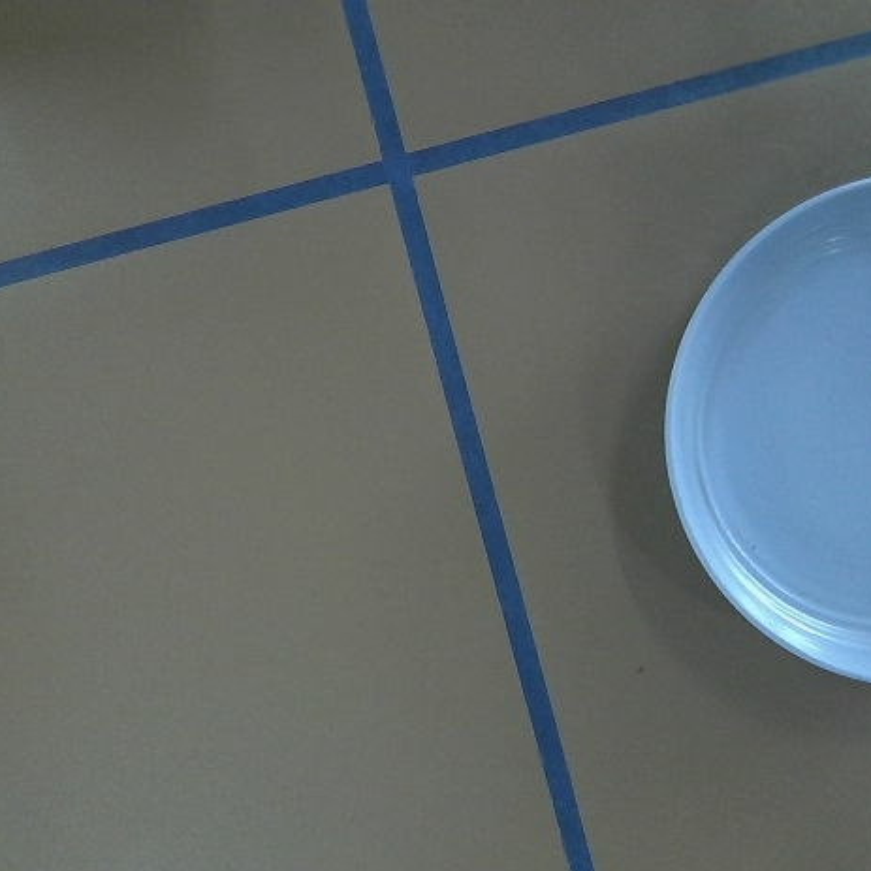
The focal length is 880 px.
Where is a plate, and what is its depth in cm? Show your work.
Position in the image: (841, 405)
Edge pixels: (840, 189), (840, 672)
Size in pixels = 672 − 189 = 483 px
True size ≈ 19.2 cm
Depth = focal length × true size ÷ size in pixels = 880 × 19.2 ÷ 483 = 35.0 cm
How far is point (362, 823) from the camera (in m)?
0.374
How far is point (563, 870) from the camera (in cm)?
37.2
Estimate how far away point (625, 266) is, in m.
0.367
